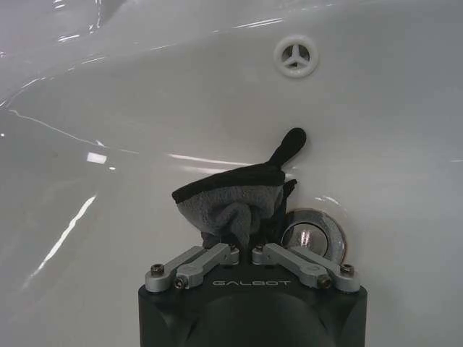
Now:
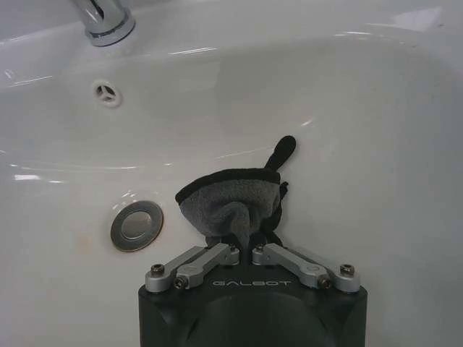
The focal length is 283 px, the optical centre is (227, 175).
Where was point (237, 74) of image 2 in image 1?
out of view
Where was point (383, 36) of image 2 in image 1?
out of view
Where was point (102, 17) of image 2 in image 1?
out of view
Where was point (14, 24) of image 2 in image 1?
out of view
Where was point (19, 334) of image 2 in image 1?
out of view
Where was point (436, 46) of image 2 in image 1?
out of view
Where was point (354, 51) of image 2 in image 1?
out of view
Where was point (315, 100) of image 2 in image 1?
out of view
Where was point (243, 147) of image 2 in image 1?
out of view
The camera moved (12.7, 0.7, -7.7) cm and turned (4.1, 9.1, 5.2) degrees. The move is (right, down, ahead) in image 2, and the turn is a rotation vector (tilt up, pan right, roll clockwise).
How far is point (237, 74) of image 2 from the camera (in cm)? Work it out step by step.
In image 1: out of view, so can't triangulate
Depth ≈ 23.9 cm
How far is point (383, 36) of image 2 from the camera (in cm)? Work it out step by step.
In image 1: out of view, so can't triangulate
Depth ≈ 19.0 cm
